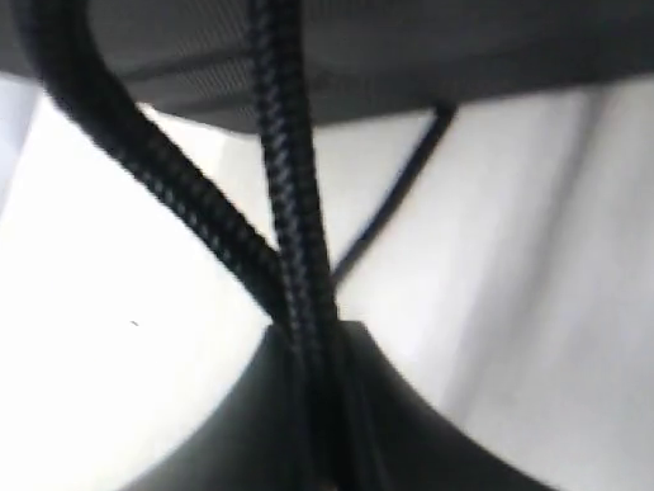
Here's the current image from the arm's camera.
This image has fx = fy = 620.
Comparing the point at (591, 133) with the point at (379, 196), the object at greater depth is the point at (379, 196).
In this image, the depth of the point at (407, 392) is roughly 9 cm.
Looking through the camera, the point at (25, 108) is about 37 cm away.
The actual distance between the point at (379, 196) and the point at (407, 392) is close to 16 cm.
Between the point at (189, 149) and the point at (543, 52), the one that comes first in depth is the point at (543, 52).
